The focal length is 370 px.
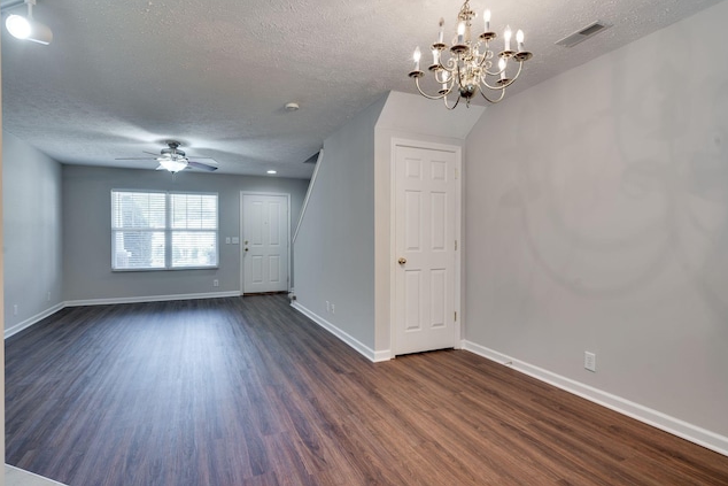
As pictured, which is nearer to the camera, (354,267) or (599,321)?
(599,321)

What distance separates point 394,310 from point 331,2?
2.63m

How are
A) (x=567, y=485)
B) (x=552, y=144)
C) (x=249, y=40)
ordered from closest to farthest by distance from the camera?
(x=567, y=485) → (x=249, y=40) → (x=552, y=144)

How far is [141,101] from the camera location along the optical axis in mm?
3454

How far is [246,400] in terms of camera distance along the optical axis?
2769mm

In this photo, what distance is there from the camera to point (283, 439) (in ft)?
7.33

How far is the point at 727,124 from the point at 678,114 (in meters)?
0.26

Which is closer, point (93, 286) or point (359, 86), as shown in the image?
point (359, 86)

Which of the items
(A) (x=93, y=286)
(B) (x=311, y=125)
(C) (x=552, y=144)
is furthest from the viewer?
(A) (x=93, y=286)

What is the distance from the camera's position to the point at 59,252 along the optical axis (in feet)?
20.3

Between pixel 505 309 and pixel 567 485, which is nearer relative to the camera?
pixel 567 485

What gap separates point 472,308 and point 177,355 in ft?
10.2

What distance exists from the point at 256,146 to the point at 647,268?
464cm

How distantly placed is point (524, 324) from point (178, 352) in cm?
350

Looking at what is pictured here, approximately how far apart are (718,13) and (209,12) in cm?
288

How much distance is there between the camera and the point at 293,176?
7.81 meters

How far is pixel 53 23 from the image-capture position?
85.2 inches

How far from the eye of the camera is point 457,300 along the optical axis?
13.0 feet

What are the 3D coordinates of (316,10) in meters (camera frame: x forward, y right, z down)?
(2.09, -0.27, -1.32)

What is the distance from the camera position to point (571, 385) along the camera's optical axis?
2882 mm

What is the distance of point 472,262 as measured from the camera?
3897mm

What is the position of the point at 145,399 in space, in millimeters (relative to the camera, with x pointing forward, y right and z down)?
(2790, -1656, 1181)

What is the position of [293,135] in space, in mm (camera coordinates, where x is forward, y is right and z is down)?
(4637, -889, -1361)
